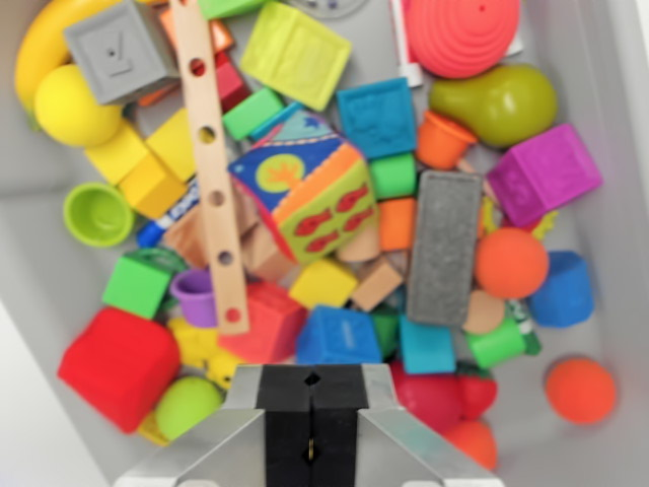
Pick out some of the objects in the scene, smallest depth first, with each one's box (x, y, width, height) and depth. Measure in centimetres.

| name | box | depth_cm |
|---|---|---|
| colorful fabric fish cube | [230, 110, 148, 153] | 35.4 |
| gray cube | [65, 0, 114, 105] | 36.8 |
| yellow-green cube | [240, 2, 112, 109] | 37.2 |
| yellow ball | [34, 65, 89, 83] | 38.5 |
| green toy pear | [429, 64, 129, 84] | 39.3 |
| magenta cube | [488, 124, 114, 102] | 39.5 |
| red cube | [216, 52, 34, 61] | 40.5 |
| wooden strip with holes | [170, 0, 79, 335] | 41.5 |
| orange ball | [475, 228, 75, 71] | 41.7 |
| gray rectangular block | [407, 170, 75, 157] | 42.9 |
| red cube | [218, 282, 89, 81] | 43.0 |
| red cube | [58, 307, 121, 126] | 44.0 |
| green cup | [64, 183, 71, 65] | 46.3 |
| purple cup | [170, 269, 47, 59] | 47.4 |
| orange ball | [546, 358, 71, 66] | 47.7 |
| orange ball | [444, 421, 54, 50] | 49.6 |

